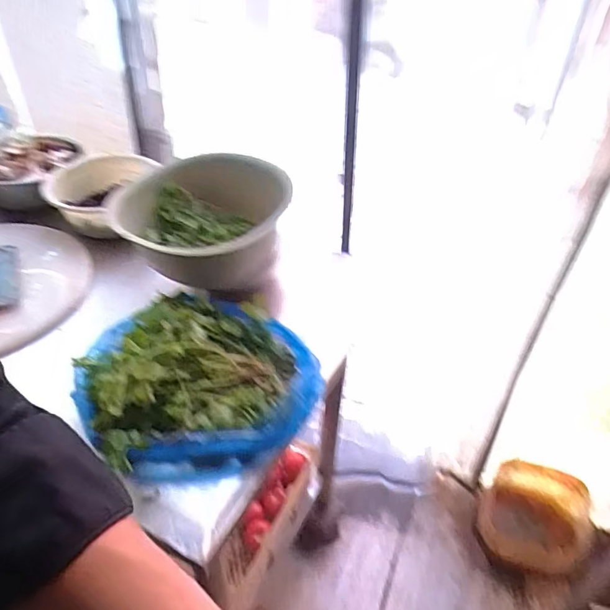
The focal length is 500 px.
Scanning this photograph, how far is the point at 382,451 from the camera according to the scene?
162.4cm

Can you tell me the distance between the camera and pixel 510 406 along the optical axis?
1.332m

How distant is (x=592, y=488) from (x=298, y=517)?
0.846 metres

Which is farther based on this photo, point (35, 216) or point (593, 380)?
point (593, 380)

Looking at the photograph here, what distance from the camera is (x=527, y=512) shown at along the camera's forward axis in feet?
4.895

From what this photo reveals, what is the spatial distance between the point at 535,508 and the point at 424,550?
36.2 cm

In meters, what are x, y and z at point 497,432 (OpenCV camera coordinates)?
(0.550, 0.363, 1.424)

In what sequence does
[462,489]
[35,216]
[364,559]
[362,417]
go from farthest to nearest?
[362,417]
[462,489]
[364,559]
[35,216]

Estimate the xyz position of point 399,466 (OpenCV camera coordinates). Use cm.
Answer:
(30.2, 51.4, 158.7)

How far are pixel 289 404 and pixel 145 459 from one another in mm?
182

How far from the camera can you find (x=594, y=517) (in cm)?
141.2

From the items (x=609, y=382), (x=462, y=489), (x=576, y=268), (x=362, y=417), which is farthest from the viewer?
(x=362, y=417)

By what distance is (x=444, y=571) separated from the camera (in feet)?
4.547

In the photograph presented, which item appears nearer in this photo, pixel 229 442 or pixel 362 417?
pixel 229 442

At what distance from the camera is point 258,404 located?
2.030ft

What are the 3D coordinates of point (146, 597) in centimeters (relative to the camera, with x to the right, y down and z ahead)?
(-8.6, 15.8, 26.9)

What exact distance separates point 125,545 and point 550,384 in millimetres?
1223

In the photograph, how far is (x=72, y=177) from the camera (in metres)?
1.034

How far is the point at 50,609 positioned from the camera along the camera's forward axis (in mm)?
284

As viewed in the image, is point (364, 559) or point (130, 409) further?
point (364, 559)

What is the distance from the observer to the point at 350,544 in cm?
139.7

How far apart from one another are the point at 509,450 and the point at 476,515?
0.225 m

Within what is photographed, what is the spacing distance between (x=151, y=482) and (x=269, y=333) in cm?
24.4
